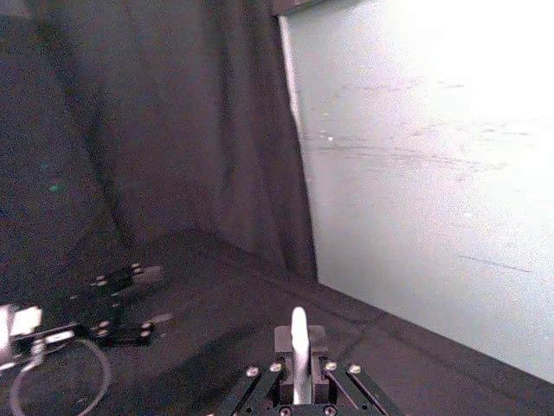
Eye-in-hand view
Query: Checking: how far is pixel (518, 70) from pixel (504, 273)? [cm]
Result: Around 36.0 cm.
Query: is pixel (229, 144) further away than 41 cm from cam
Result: yes
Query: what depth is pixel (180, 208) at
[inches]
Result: It's about 35.0 in away.
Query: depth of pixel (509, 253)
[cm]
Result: 62.0 cm, roughly.
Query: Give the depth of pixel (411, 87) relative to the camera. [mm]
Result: About 653 mm from the camera.
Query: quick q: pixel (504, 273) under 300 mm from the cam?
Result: no
